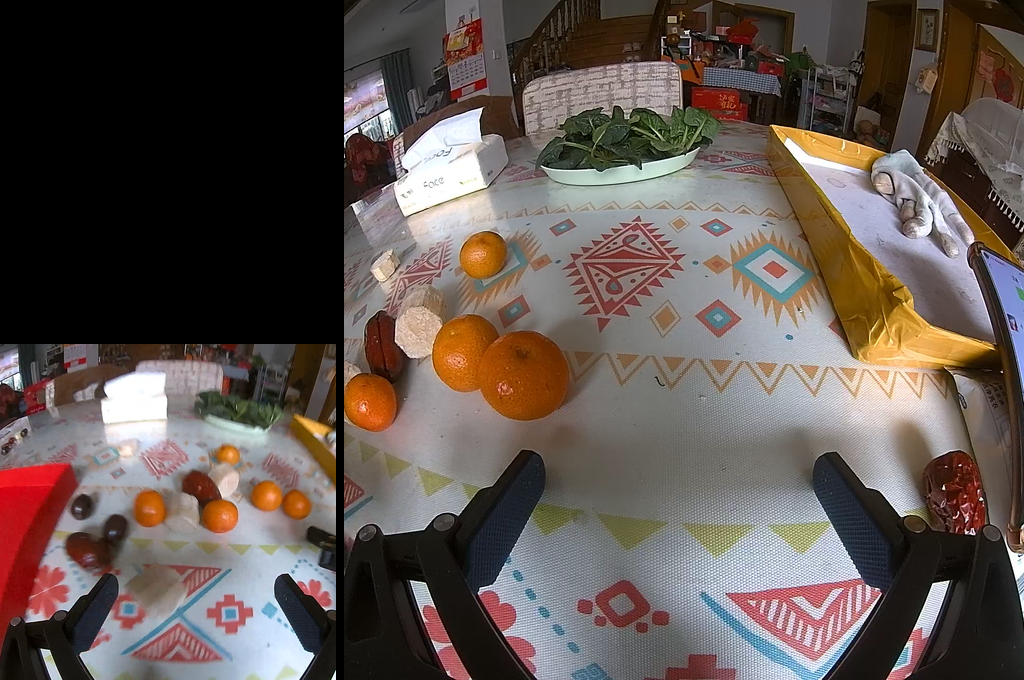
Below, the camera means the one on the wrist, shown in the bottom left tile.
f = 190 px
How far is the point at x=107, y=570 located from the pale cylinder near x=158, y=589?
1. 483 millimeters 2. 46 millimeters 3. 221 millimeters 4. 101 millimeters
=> 2
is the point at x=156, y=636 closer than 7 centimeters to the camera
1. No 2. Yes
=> 1
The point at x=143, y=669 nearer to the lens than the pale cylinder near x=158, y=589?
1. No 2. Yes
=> 2
